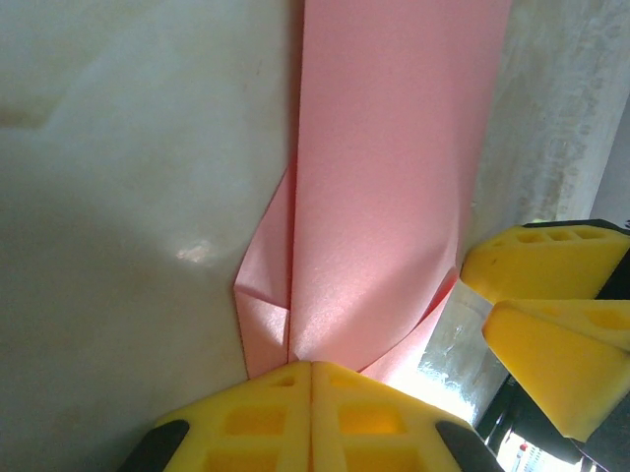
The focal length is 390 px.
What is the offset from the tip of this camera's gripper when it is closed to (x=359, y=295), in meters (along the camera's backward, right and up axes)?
(-0.009, 0.013, 0.019)

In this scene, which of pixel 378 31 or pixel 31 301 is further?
pixel 378 31

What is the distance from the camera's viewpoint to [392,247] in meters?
0.108

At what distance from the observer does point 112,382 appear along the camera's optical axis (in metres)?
0.057

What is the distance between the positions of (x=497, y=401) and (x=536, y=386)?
10.46 inches

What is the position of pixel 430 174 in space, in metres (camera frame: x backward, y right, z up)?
(-0.113, 0.036, 0.019)

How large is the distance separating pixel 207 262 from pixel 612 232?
0.173 metres

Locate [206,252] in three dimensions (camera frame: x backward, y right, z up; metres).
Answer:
(-0.063, -0.017, -0.002)

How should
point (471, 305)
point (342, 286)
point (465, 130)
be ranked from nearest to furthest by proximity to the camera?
1. point (342, 286)
2. point (465, 130)
3. point (471, 305)

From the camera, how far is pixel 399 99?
0.295 ft

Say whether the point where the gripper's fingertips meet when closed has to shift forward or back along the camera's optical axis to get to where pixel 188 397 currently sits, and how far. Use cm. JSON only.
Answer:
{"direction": "back", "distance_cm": 2.5}

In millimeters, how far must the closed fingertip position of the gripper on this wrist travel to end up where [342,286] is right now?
24

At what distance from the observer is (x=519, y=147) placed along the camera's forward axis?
174mm

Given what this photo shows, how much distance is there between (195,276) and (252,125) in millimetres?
26

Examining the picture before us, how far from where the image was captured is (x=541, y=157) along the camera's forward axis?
8.35 inches

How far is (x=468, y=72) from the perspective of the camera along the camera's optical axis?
0.370ft

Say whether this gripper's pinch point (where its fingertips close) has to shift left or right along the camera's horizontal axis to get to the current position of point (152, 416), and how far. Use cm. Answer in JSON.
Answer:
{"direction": "left", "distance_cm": 2.7}

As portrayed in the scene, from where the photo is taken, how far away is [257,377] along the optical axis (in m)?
0.081

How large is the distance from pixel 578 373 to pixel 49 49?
134mm

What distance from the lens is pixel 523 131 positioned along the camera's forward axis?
6.73 inches

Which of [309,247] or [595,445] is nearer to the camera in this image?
[309,247]

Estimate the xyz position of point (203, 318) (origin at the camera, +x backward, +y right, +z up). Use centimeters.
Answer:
(-6.6, -1.8, -1.4)

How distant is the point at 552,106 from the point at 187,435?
8.73 inches

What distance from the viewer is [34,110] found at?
41 millimetres

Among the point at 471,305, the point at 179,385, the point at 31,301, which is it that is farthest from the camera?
the point at 471,305

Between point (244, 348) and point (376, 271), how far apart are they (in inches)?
1.75

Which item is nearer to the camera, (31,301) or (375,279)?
(31,301)
